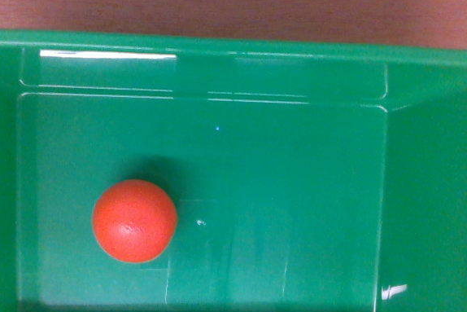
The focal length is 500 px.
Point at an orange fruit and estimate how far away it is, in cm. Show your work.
Position in the image: (135, 216)
Endpoints: (93, 221), (176, 221)
Size in the image = 176 − 93 = 83 px
True size ≈ 7.0 cm
Depth = focal length × true size ÷ size in the image = 500 × 7.0 ÷ 83 = 42.2 cm
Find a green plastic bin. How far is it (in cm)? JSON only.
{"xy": [308, 163], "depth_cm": 47.4}
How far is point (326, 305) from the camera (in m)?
0.487
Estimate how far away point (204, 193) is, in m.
0.473
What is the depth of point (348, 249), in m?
0.483
